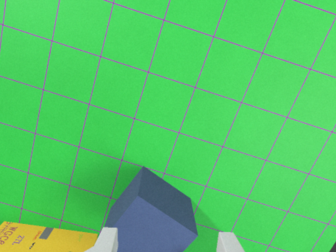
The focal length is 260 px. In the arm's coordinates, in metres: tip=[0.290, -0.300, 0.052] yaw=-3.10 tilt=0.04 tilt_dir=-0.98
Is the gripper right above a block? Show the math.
Block: pixel (151, 224)
Spot straight below the gripper: (165, 168)
Offset right in the picture ~ -0.011 m
Offset up in the picture ~ -0.025 m
Picture right, in the arm's axes = (cos(yaw), sin(yaw)) = (cos(-3.10), sin(-3.10)) = (-0.999, -0.042)
Picture up, in the arm's axes = (-sin(yaw), cos(yaw)) = (0.042, -0.999)
Move = offset right * picture right + offset up * picture up = -0.011 * (-0.999, -0.042) + (-0.025) * (0.042, -0.999) = (0.010, 0.025) m
New position = tip + move = (0.290, -0.300) + (0.010, 0.025) = (0.300, -0.275) m
Distance to move = sqrt(0.010**2 + 0.025**2) = 0.027 m
Lined up (within 0.02 m)? 0.027 >= 0.02, so no
